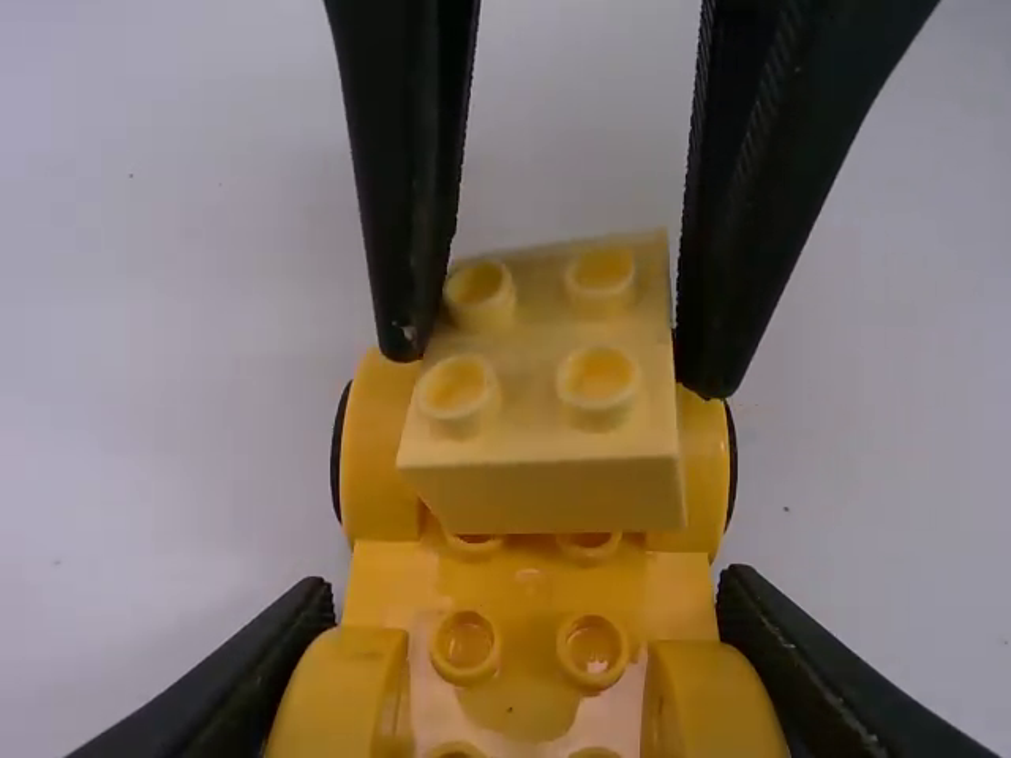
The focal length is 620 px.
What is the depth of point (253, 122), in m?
0.184
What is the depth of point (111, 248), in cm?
15.1
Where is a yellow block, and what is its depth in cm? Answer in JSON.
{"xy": [542, 422], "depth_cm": 7.2}
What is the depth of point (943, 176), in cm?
17.6
